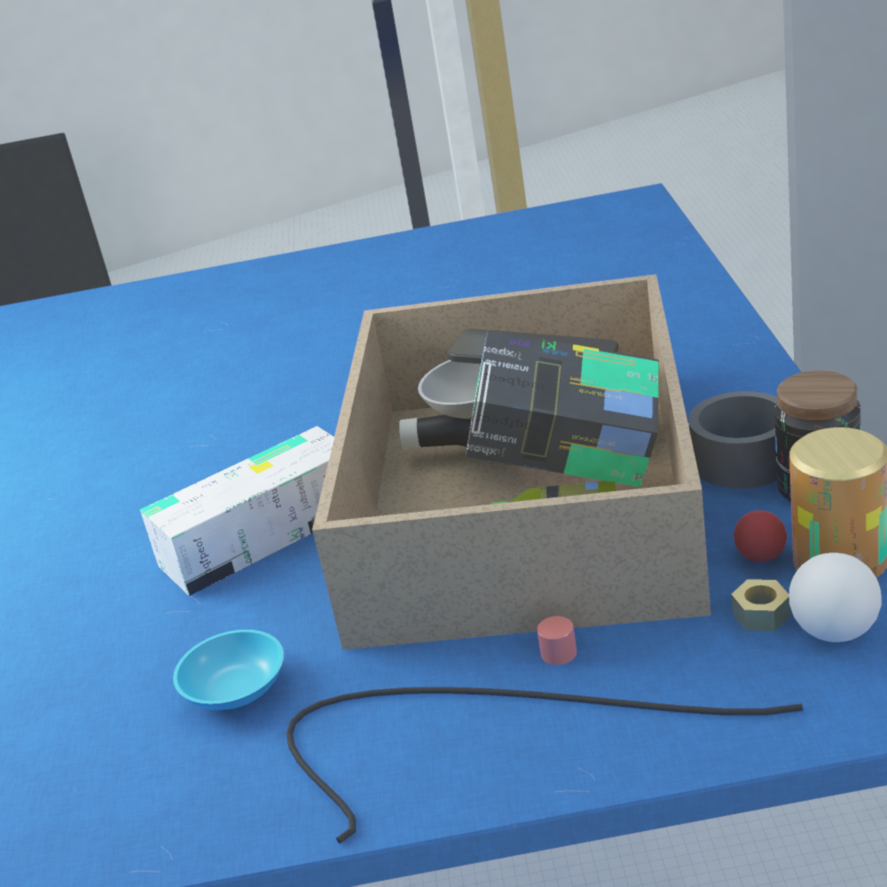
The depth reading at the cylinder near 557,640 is 1.03 m.
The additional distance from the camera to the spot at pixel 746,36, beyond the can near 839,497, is 3.97 m.
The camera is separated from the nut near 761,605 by 1.03 m.
